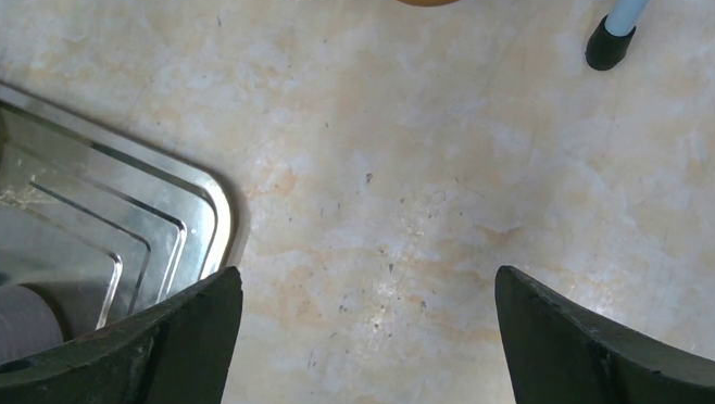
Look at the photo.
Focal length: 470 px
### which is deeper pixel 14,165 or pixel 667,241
My answer is pixel 14,165.

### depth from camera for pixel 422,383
Approximately 276 mm.

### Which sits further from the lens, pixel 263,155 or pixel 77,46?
Pixel 77,46 is more distant.

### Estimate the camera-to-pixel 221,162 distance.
Maybe 329 mm.

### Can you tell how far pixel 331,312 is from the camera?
The depth is 297 mm.

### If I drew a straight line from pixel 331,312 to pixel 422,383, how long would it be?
Roughly 70 mm in a straight line.

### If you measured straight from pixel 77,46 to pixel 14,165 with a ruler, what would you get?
Best guess: 111 mm.

